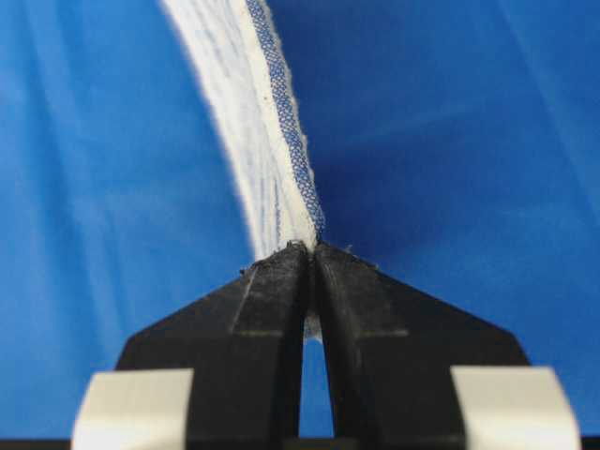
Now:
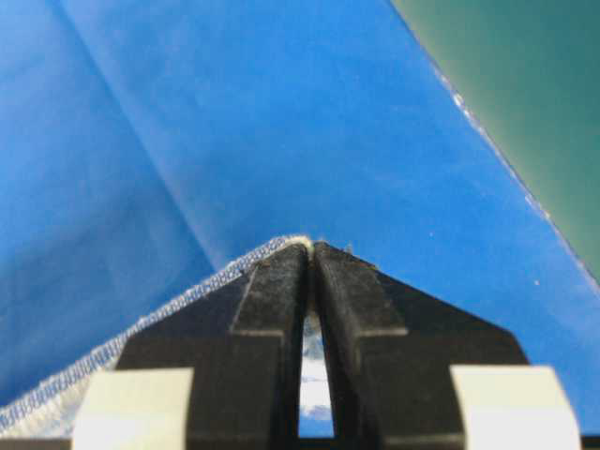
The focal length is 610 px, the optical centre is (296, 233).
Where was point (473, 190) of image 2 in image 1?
out of view
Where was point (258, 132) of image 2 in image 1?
out of view
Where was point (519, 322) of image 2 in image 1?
out of view
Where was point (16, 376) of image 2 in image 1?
[342, 112]
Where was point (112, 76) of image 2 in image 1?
out of view
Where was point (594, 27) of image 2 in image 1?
out of view
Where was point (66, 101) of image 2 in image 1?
out of view
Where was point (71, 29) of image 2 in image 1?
out of view
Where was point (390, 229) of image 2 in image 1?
out of view
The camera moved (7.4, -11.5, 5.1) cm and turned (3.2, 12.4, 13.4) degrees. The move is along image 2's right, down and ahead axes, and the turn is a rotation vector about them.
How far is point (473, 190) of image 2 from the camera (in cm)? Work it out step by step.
Same point in image 1: out of view, so can't triangulate
Estimated depth ≈ 33.9 cm
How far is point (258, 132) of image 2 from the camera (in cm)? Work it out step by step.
Same point in image 1: out of view, so can't triangulate
Estimated depth ≈ 34.5 cm
